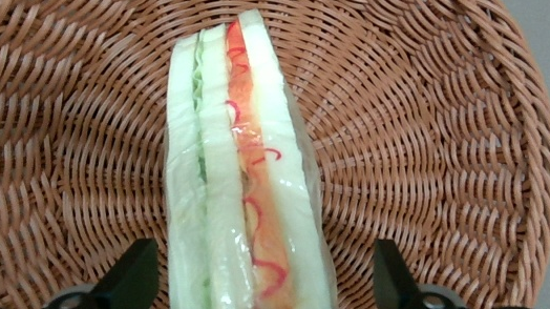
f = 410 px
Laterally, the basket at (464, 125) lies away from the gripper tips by 101 millimetres to the right.
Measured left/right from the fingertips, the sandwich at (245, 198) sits 5 millimetres to the left.
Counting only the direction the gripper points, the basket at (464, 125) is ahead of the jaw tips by 60 millimetres.
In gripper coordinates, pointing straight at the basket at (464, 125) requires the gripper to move up.
